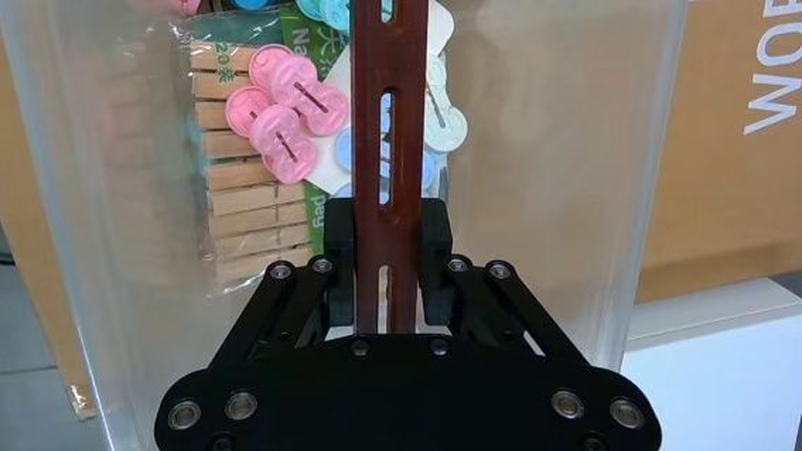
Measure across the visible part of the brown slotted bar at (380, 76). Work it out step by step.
Actual size ≈ 2.0 cm
Edges: (351, 76), (425, 76)
Size in pixels = 425 − 351 = 74 px
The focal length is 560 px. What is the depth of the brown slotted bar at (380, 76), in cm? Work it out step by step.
Depth = focal length × actual size ÷ size in pixels = 560 × 2.0 ÷ 74 = 15.1 cm
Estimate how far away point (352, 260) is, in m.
0.159
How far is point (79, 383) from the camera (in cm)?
36.7
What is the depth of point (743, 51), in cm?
35.3
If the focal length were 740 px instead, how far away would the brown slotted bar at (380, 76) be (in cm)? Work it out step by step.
Depth = focal length × actual size ÷ size in pixels = 740 × 2.0 ÷ 74 = 20.0 cm
